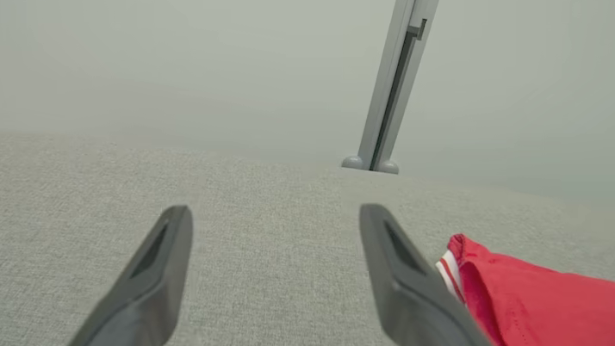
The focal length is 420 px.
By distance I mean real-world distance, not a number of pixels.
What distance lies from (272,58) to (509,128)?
46.2 cm

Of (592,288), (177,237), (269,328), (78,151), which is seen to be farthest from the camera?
(78,151)

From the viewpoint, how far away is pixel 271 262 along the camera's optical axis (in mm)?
298

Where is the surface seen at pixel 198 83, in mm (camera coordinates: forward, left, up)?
(771, 200, 164)

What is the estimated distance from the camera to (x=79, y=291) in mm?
247

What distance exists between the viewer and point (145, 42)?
2.410ft

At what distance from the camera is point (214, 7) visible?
28.01 inches

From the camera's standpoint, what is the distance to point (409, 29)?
74.5 centimetres

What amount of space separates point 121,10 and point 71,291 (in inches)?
23.87

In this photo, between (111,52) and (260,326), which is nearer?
(260,326)

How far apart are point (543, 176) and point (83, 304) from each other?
87.0 centimetres

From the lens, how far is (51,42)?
731 millimetres

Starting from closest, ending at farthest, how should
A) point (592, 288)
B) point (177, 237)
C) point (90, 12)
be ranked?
point (177, 237) < point (592, 288) < point (90, 12)

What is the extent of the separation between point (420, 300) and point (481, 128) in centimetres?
80.8

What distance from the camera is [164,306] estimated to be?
7.5cm

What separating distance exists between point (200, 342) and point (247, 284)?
0.177 feet

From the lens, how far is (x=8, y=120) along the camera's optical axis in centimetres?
79.2

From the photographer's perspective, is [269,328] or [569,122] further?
[569,122]

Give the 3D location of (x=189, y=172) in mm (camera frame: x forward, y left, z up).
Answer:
(409, 115, 1)

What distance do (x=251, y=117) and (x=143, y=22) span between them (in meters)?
0.25

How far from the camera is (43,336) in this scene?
21.7cm

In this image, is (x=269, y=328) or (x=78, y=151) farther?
(x=78, y=151)

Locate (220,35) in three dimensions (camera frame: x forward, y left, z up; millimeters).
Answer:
(733, 152, 239)
